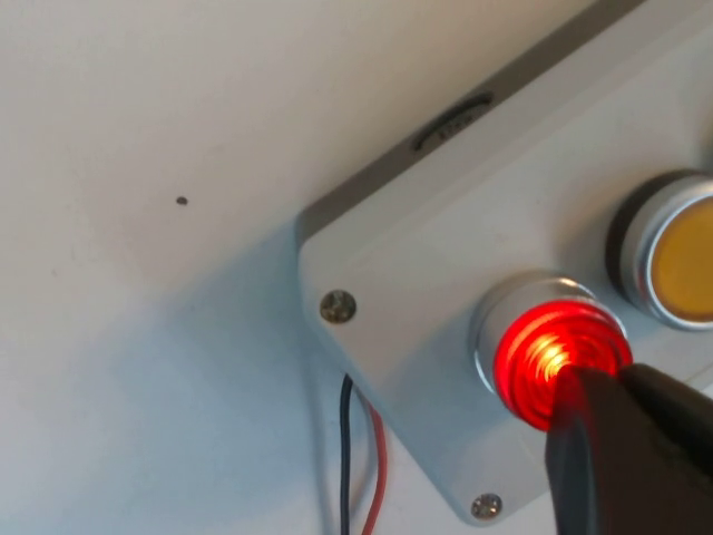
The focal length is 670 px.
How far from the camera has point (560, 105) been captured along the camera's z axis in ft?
0.423

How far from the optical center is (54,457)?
8.05 inches

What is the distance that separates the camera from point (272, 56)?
0.591 ft

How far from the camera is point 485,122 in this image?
0.144 metres

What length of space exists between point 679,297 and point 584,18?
0.309ft

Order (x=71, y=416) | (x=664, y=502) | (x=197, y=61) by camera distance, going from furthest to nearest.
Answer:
(x=71, y=416), (x=197, y=61), (x=664, y=502)

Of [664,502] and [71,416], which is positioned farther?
[71,416]

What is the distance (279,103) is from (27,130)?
0.066 m

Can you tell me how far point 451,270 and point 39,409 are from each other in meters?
0.137

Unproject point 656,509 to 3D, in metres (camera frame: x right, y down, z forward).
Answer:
(0.032, 0.024, 0.071)

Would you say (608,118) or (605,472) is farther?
(608,118)

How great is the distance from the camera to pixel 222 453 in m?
0.210

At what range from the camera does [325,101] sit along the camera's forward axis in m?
0.184

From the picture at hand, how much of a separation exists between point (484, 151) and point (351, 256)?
0.110 ft

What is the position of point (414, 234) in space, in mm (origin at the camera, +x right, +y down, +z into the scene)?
(12, -8, 127)

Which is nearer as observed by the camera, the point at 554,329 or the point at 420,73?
the point at 554,329

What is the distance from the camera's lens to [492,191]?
0.415 feet

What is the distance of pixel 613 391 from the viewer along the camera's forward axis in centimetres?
10.2

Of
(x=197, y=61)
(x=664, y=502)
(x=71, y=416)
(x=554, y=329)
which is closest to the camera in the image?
(x=664, y=502)

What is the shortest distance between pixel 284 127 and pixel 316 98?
12 millimetres

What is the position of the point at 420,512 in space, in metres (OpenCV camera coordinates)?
(0.023, 0.078, 0.224)

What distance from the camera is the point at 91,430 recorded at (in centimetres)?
20.3

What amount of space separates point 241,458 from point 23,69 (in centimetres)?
12.6
